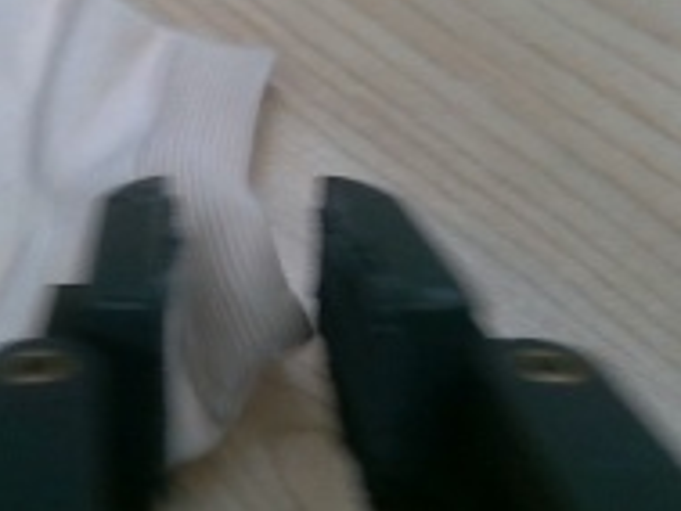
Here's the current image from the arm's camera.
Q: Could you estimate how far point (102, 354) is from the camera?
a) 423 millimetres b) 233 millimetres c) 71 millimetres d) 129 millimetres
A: c) 71 millimetres
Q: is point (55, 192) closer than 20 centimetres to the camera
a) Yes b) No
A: a) Yes
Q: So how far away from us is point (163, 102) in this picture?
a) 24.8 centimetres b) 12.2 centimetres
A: b) 12.2 centimetres
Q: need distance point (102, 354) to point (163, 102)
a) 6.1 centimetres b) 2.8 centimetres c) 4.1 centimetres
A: a) 6.1 centimetres
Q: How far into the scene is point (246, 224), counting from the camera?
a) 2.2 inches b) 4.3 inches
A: b) 4.3 inches
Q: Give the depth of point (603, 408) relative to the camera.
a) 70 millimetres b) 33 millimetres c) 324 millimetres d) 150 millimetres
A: a) 70 millimetres
